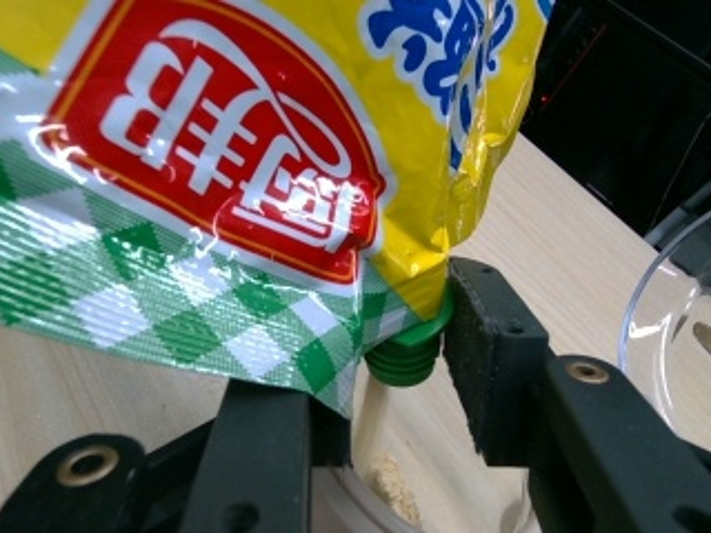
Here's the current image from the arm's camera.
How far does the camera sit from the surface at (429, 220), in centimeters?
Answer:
8.0 centimeters
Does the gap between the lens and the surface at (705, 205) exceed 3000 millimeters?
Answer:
No
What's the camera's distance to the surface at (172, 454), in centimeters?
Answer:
6.6 centimeters
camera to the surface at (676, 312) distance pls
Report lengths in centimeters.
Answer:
13.1 centimeters
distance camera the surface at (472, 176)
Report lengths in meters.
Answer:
0.090 meters
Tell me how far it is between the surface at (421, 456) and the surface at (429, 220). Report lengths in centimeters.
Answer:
16.6 centimeters
